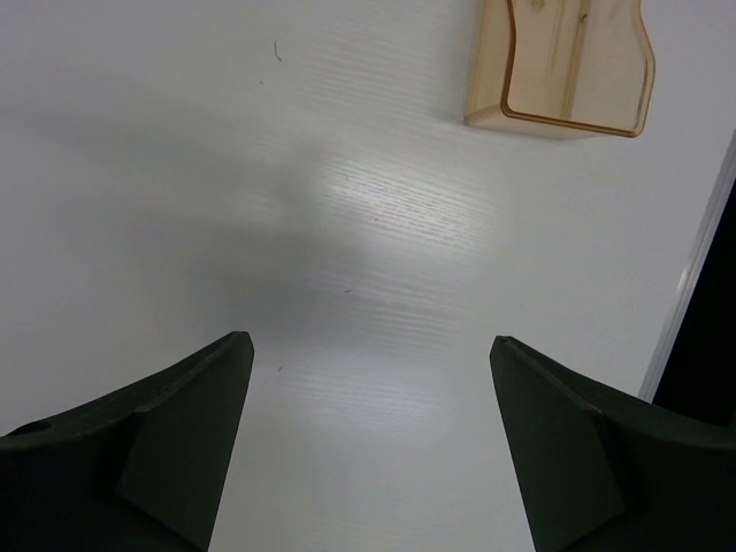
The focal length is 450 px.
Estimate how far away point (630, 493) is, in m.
0.068
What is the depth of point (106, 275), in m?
0.264
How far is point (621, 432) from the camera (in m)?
0.071
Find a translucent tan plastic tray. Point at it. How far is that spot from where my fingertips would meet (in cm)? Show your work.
Where the fingertips would meet: pixel (367, 347), depth ≈ 14.9 cm
Translucent tan plastic tray: pixel (564, 69), depth ≈ 28.1 cm
Ahead = object depth - fingertip depth = 28.1 - 14.9 = 13.2 cm
Right of the fingertips ≈ 12.0 cm
Down from the fingertips ≈ -15.4 cm
Distance = √(ahead² + right² + down²) = √(13.2² + 12.0² + (-15.4)²) = 23.6 cm
